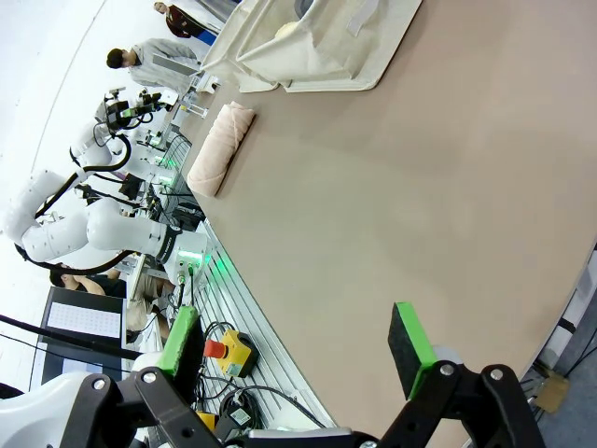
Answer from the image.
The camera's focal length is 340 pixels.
Question: camera to the towel at (206,175) distance pls
A) 71.0 cm
B) 272.1 cm
C) 532.5 cm
D) 139.0 cm
Answer: A

Question: What is the longest dimension of the towel at (206,175)?
A) 21.3 cm
B) 39.4 cm
Answer: A

